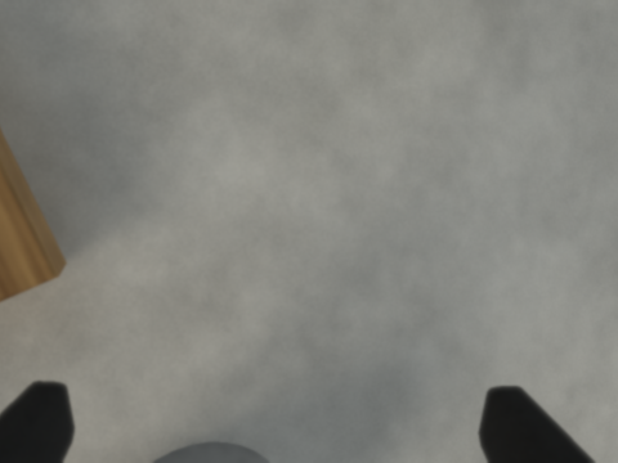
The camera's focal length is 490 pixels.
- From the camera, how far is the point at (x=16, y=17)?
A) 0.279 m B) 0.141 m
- B
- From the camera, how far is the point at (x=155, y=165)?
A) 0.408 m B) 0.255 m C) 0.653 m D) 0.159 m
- D
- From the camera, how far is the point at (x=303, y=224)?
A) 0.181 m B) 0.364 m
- A
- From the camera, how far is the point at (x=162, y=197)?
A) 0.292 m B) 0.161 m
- B
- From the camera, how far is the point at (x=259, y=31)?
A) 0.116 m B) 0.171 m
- B
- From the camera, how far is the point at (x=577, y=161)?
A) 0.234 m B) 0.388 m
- A
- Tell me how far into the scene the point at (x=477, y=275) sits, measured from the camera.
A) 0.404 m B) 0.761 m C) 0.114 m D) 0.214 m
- D
